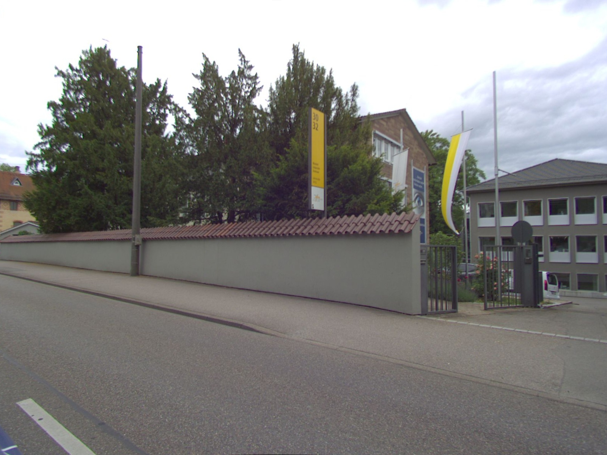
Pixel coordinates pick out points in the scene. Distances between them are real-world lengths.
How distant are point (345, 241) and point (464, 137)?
839 cm

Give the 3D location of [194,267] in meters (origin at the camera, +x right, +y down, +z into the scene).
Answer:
(-3.70, 1.34, 12.69)

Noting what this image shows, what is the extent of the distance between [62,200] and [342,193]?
58.6 feet

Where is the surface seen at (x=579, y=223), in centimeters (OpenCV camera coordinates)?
(2596, -32, 3750)

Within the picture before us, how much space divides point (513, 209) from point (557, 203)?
14.1ft

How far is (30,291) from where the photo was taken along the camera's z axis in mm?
11353

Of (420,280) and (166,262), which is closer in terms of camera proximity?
(420,280)

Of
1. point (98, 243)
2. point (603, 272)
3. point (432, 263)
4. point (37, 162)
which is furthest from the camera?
point (603, 272)

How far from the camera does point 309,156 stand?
37.2 feet

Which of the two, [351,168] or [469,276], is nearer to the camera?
[351,168]

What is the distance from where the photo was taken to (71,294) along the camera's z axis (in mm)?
10872

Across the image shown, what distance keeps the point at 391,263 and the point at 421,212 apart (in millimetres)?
1279

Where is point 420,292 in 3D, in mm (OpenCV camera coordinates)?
(2475, 1336, 8224)

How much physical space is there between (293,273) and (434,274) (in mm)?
3434

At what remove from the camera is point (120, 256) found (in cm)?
1622

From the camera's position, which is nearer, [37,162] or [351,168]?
[351,168]

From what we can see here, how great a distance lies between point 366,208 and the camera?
1040 cm

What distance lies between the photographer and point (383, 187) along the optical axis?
10649 mm

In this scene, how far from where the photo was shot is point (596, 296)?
105ft

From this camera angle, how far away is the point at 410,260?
808 centimetres

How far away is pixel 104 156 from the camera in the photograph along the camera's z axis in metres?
22.5

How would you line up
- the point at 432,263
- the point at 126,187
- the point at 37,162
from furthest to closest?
the point at 37,162 > the point at 126,187 > the point at 432,263

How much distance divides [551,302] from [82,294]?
558 inches
